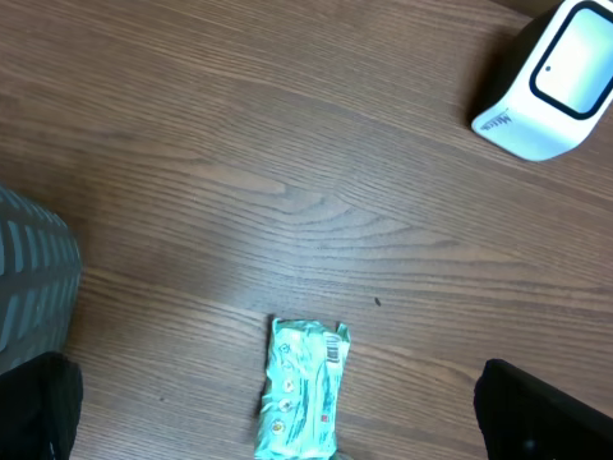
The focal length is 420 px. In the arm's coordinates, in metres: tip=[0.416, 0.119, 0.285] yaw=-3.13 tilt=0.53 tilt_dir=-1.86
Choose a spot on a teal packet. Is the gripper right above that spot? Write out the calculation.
Teal packet: at (307, 346)
Where the gripper would land: (219, 282)
Gap right in the picture ≈ 0.077 m
Gap up in the picture ≈ -0.056 m
Picture right, in the arm's axes = (cos(yaw), sin(yaw)) = (cos(-3.13), sin(-3.13)) = (-1.000, -0.012)
Picture up, in the arm's axes = (-sin(yaw), cos(yaw)) = (0.012, -1.000)
Move = gap right × picture right + gap up × picture up = 0.077 × (-1.000, -0.012) + (-0.056) × (0.012, -1.000) = (-0.078, 0.055) m
Goal = tip + move = (0.416, 0.119) + (-0.078, 0.055) = (0.338, 0.174) m
Length of the move = √((-0.078)² + 0.055²) = 0.095 m
Lined up (within 0.02 m)? 0.095 ≥ 0.02, so no
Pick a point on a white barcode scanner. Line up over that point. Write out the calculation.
White barcode scanner: at (576, 50)
Where the gripper would land: (219, 282)
Gap right in the picture ≈ 0.301 m
Gap up in the picture ≈ 0.205 m
Picture right, in the arm's axes = (cos(yaw), sin(yaw)) = (cos(-3.13), sin(-3.13)) = (-1.000, -0.012)
Picture up, in the arm's axes = (-sin(yaw), cos(yaw)) = (0.012, -1.000)
Move = gap right × picture right + gap up × picture up = 0.301 × (-1.000, -0.012) + 0.205 × (0.012, -1.000) = (-0.299, -0.209) m
Goal = tip + move = (0.416, 0.119) + (-0.299, -0.209) = (0.117, -0.090) m
Length of the move = √((-0.299)² + (-0.209)²) = 0.365 m
Already lined up (within 0.02 m)? 0.365 ≥ 0.02, so no
